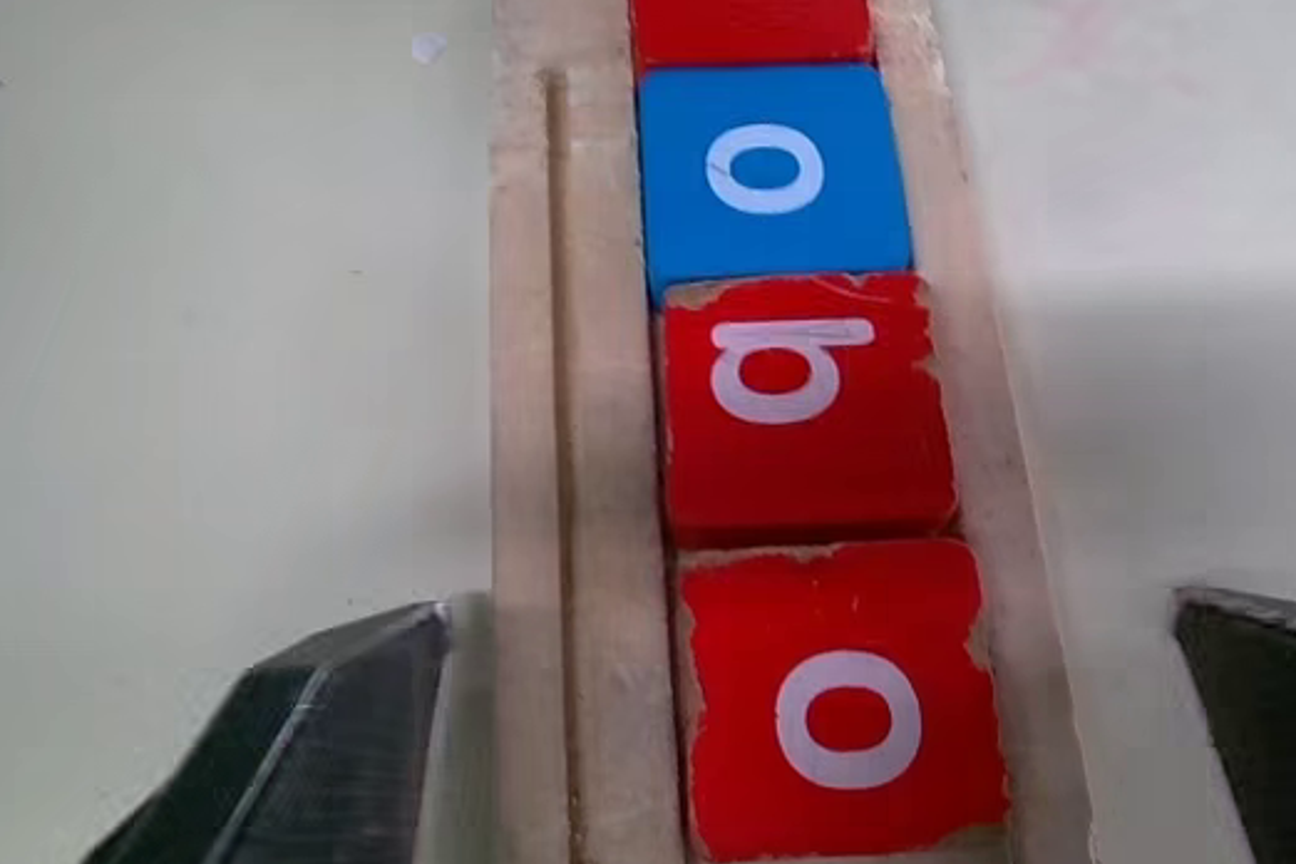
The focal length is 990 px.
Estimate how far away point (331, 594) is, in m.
0.105
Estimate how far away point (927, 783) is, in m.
0.091
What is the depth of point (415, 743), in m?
0.084
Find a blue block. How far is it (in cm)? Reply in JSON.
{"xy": [770, 170], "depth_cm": 11.4}
